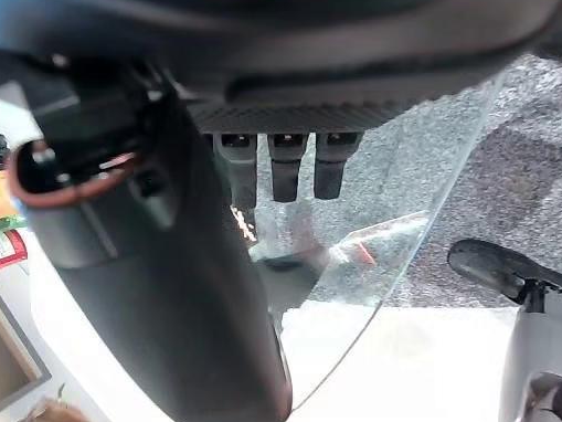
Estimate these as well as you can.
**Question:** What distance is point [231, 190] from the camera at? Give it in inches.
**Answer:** 4.7

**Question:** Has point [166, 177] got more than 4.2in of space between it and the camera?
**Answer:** No.

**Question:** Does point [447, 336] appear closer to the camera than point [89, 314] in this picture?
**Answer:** No.

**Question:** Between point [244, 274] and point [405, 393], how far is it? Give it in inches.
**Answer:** 32.9

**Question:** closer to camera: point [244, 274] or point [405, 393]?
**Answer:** point [244, 274]

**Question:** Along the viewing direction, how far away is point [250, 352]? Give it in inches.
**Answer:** 3.6

